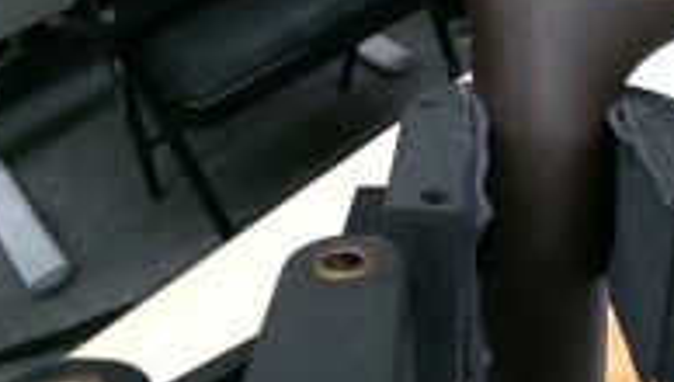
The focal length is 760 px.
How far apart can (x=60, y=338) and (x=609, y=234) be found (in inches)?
51.41

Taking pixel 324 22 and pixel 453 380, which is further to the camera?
pixel 324 22

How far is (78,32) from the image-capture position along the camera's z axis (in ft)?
6.55

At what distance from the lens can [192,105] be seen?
0.93 metres

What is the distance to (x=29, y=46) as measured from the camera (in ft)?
6.37

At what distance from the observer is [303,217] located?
428 millimetres

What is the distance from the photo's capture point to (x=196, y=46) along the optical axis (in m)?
0.99

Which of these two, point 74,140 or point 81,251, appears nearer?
point 81,251

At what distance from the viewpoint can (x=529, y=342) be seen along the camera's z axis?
0.324 ft

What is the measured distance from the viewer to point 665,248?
75mm

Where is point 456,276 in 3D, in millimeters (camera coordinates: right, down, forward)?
(12, 9, 78)

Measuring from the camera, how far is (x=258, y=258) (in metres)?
0.41

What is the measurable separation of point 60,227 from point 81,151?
217 mm

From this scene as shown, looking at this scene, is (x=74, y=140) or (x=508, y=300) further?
(x=74, y=140)

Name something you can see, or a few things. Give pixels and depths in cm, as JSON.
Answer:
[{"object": "dark brown plastic comb", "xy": [543, 81], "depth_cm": 9.2}]

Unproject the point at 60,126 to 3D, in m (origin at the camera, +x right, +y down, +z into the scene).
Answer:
(-0.568, -0.139, 1.732)
